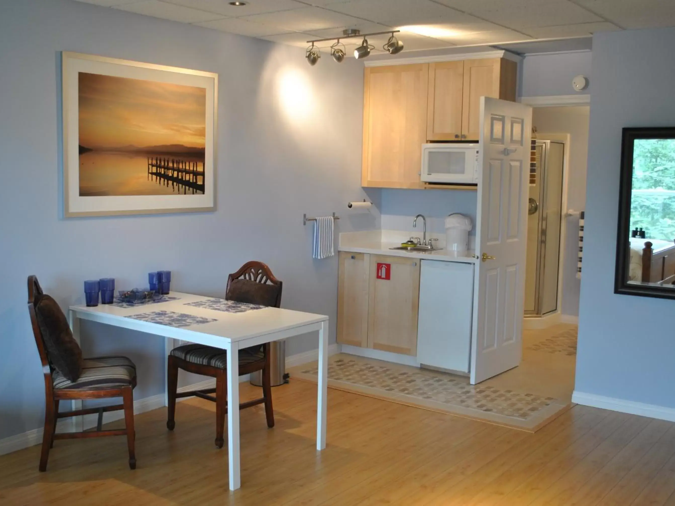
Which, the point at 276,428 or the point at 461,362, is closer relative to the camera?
the point at 276,428

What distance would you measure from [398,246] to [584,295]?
1.77m

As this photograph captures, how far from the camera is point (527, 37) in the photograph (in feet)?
15.5

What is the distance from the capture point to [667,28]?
4.34m

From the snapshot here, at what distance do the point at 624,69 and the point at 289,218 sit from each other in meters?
2.52

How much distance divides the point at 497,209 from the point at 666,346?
145cm

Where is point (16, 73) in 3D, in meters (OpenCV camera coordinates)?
(-1.64, -0.92, 3.71)

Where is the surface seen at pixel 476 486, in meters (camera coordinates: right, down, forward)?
(0.67, 1.13, 3.49)

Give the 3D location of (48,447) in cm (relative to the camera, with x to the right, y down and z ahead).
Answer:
(-142, 95, 356)

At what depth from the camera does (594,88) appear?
4.62 m

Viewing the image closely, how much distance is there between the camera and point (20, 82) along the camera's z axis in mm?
3726

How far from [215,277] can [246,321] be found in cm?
122

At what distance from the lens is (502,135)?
5208 mm

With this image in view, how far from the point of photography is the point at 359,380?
5.25m

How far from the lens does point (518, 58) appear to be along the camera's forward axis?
555 cm

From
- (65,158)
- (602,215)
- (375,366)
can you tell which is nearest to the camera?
(65,158)

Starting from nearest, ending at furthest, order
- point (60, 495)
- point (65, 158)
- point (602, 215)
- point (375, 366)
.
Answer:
point (60, 495) < point (65, 158) < point (602, 215) < point (375, 366)

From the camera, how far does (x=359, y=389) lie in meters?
5.01

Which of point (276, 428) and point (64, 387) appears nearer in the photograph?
point (64, 387)

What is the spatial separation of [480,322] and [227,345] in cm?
238

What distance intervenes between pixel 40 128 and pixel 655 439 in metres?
3.84

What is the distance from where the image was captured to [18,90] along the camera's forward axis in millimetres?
3724

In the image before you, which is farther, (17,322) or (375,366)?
(375,366)
